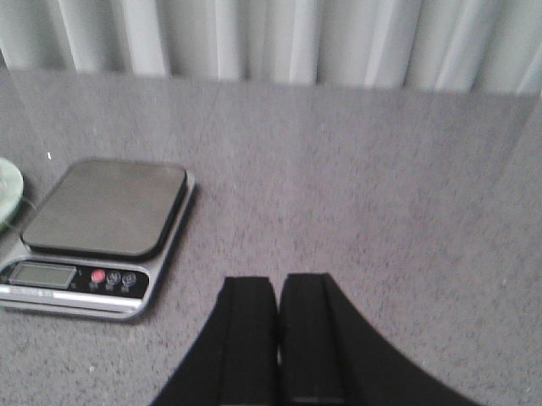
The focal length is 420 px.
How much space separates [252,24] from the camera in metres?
0.71

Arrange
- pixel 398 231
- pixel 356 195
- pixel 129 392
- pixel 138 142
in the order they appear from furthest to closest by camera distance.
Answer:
1. pixel 138 142
2. pixel 356 195
3. pixel 398 231
4. pixel 129 392

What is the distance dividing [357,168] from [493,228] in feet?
0.57

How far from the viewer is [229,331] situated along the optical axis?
85 millimetres

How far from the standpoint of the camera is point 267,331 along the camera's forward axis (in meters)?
0.09

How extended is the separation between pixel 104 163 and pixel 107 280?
0.16 metres

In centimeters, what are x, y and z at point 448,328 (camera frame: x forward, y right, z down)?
(38.3, 16.4, 12.3)

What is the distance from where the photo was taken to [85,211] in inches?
17.05

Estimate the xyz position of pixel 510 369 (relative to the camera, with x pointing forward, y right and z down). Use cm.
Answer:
(35.5, 20.4, 14.9)

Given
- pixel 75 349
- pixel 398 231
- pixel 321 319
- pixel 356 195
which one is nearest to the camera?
pixel 321 319

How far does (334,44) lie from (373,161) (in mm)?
260

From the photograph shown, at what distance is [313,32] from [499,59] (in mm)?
322

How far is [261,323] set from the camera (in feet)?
0.29

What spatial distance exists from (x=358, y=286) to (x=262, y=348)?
13.87 inches

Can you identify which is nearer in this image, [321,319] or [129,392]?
[321,319]

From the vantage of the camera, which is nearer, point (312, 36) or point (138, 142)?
point (138, 142)

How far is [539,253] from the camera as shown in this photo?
17.95 inches

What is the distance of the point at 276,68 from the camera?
75.3 cm

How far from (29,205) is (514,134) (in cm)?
67.6

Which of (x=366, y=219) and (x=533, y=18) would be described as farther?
(x=533, y=18)

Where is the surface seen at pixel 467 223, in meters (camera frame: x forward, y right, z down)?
(0.487, 0.231, 0.035)

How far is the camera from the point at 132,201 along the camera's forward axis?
446 millimetres

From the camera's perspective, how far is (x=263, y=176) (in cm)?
54.4
